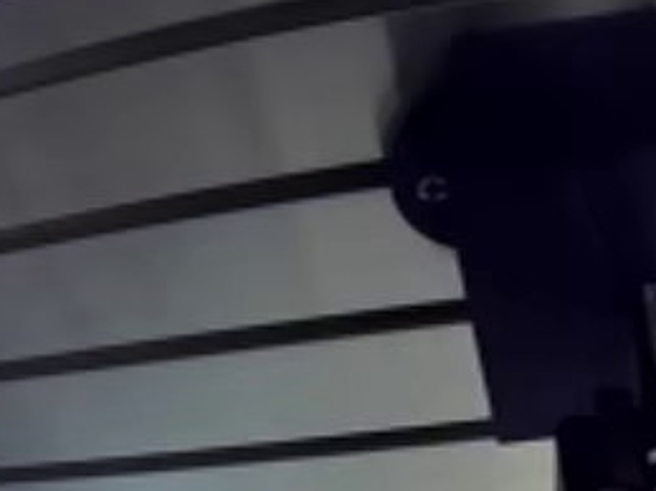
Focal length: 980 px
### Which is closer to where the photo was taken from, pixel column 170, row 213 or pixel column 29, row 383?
pixel column 170, row 213

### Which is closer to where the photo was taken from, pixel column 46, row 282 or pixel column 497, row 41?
pixel column 497, row 41

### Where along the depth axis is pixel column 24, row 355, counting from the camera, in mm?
322

